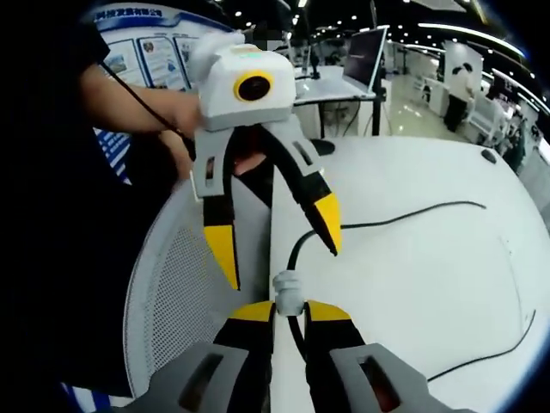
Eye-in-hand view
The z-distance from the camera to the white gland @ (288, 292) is 4.5 in.
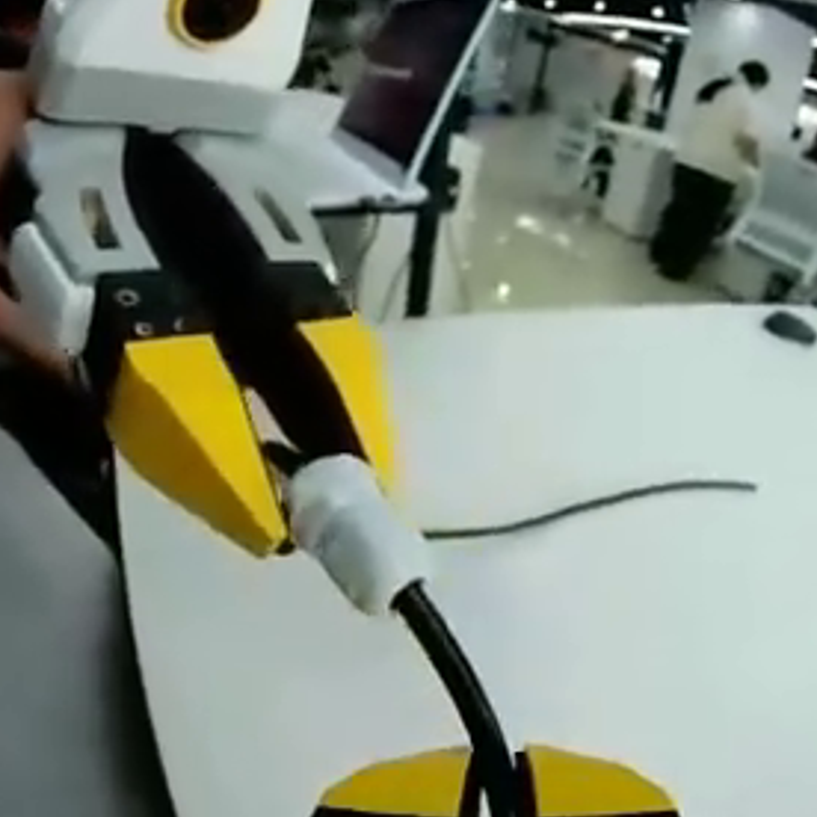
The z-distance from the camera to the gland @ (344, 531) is 4.8 in.
